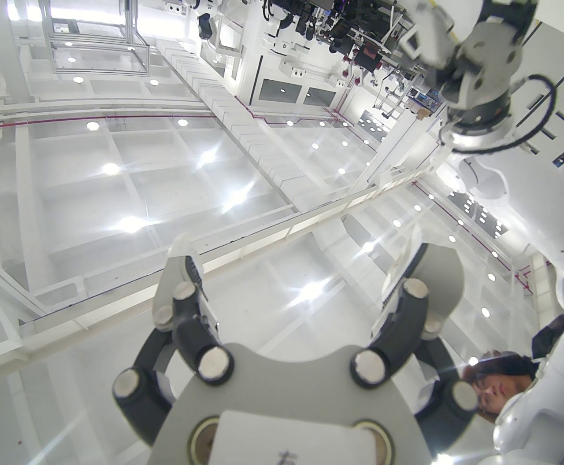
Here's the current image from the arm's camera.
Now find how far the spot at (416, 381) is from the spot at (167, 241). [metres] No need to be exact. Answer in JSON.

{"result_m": 4.7}

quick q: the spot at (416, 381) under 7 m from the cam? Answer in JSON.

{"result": true}

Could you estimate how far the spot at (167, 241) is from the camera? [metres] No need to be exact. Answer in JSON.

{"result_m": 3.0}

